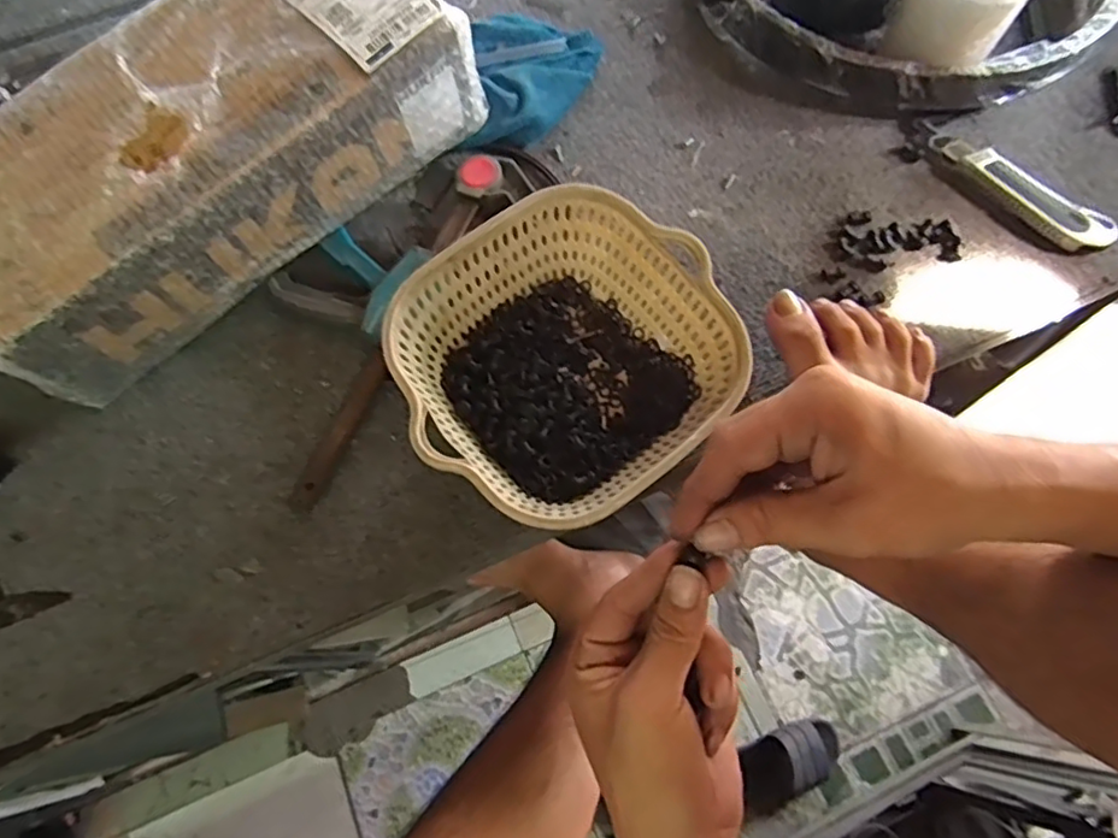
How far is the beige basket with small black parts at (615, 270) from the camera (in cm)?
46.8
